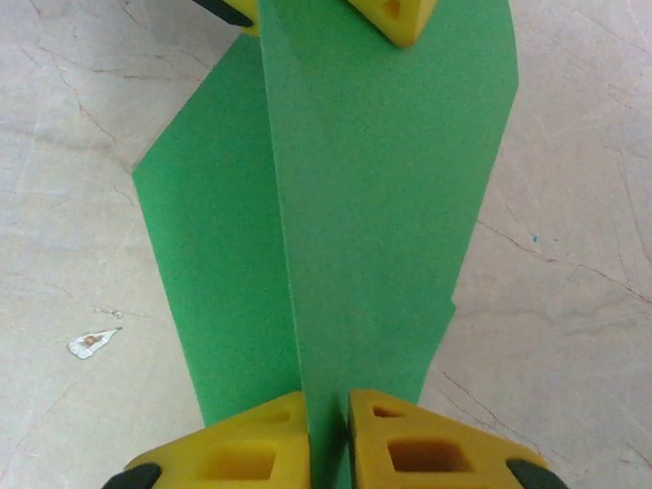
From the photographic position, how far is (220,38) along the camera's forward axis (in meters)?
0.15

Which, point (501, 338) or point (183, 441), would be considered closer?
point (183, 441)

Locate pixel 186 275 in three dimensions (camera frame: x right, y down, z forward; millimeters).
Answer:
(-35, 8, 115)

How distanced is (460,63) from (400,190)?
0.158 feet

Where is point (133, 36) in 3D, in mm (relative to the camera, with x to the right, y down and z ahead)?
(-61, -66, 143)

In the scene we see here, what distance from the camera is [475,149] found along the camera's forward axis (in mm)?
144

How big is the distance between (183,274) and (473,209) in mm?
87

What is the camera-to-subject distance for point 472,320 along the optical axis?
0.13 metres

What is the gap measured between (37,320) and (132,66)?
0.08 metres

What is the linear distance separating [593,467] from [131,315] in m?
0.12

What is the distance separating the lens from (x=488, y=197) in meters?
0.14

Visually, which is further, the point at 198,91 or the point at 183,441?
the point at 198,91

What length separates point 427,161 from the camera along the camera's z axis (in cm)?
13.1

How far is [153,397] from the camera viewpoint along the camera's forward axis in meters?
0.10

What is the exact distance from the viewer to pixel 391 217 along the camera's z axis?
123mm

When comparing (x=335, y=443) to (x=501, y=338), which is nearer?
(x=335, y=443)

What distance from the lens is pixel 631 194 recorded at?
0.16 meters
